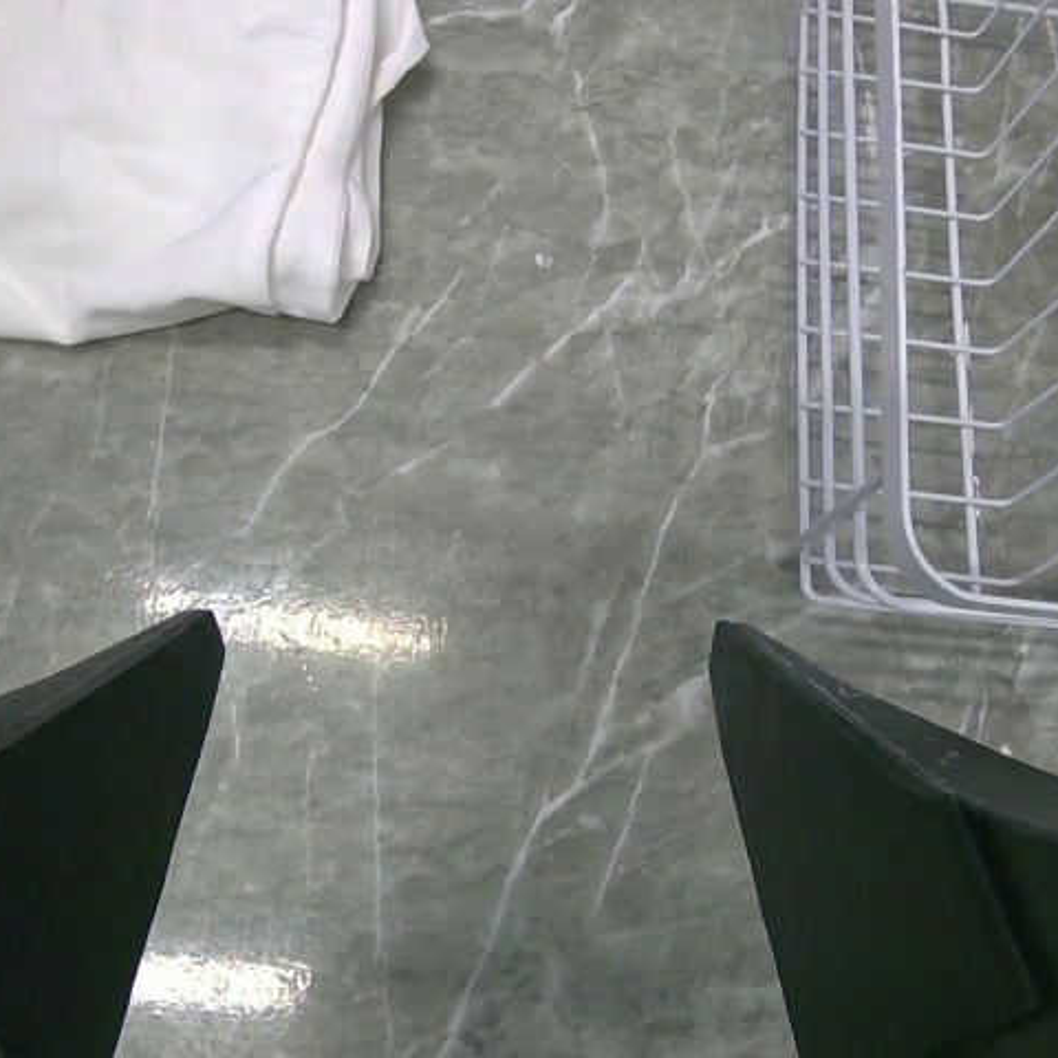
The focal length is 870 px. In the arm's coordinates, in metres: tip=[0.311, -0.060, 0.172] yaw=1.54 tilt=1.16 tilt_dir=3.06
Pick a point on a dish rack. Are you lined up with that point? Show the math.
Dish rack: pixel (1001, 380)
Where the gripper would land if lowered straight down: (429, 709)
Gap right in the image ≈ 0.229 m
Gap up in the image ≈ 0.138 m
Image right, in the arm's axes = (cos(yaw), sin(yaw)) = (cos(1.54), sin(1.54)) = (0.031, 1.000)
Image up, in the arm's axes = (-sin(yaw), cos(yaw)) = (-1.000, 0.031)
Move = gap right * image right + gap up * image up = 0.229 * (0.031, 1.000) + 0.138 * (-1.000, 0.031) = (-0.131, 0.233) m
New position = tip + move = (0.311, -0.060) + (-0.131, 0.233) = (0.180, 0.173) m
Distance to move = sqrt((-0.131)^2 + 0.233^2) = 0.267 m
Lined up (within 0.02 m)? 0.267 >= 0.02, so no
